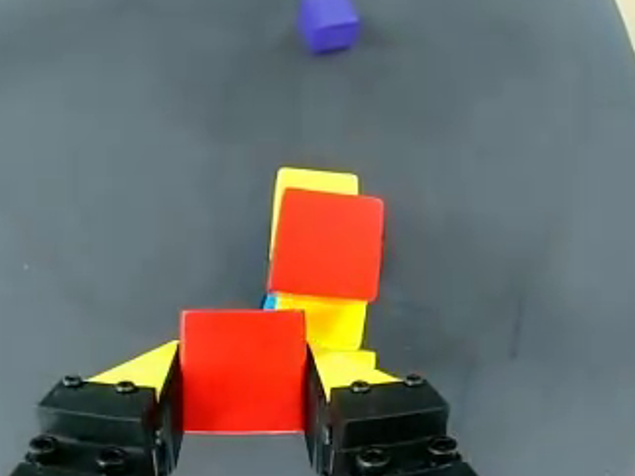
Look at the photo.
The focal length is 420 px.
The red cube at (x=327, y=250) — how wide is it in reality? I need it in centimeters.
About 2.9 centimeters

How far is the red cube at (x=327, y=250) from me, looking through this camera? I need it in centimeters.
About 11.2 centimeters

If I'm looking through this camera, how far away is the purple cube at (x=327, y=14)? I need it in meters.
About 0.246 meters

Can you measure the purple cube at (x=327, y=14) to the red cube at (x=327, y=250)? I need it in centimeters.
About 18.9 centimeters

